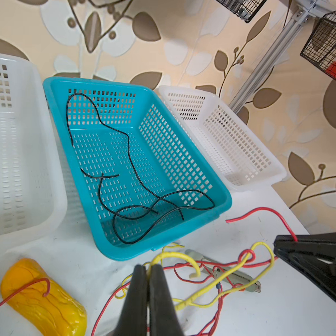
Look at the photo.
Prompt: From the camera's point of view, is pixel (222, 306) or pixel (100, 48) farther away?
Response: Of pixel (100, 48) and pixel (222, 306), the one farther from the camera is pixel (100, 48).

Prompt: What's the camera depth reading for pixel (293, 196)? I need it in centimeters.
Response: The camera sees pixel (293, 196) at a depth of 70cm.

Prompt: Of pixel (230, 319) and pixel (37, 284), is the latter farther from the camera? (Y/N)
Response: N

